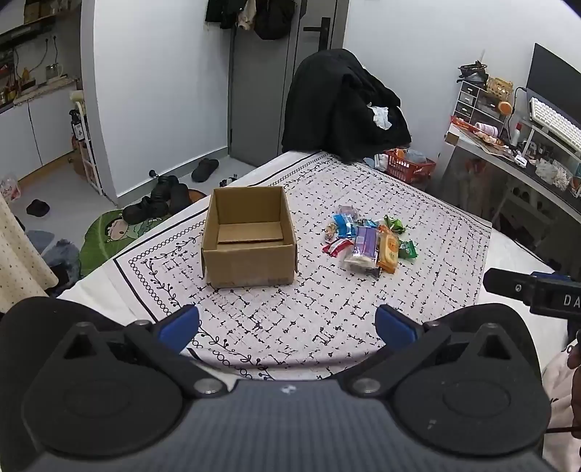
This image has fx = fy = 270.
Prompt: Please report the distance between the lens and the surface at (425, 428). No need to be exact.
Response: roughly 4 centimetres

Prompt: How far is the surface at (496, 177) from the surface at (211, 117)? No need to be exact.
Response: roughly 170 centimetres

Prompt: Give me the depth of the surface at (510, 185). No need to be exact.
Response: roughly 82 centimetres

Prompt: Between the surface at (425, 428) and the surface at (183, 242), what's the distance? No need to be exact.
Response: roughly 59 centimetres

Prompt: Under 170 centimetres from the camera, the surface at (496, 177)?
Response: yes

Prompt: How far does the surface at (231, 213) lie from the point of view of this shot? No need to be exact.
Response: roughly 60 centimetres

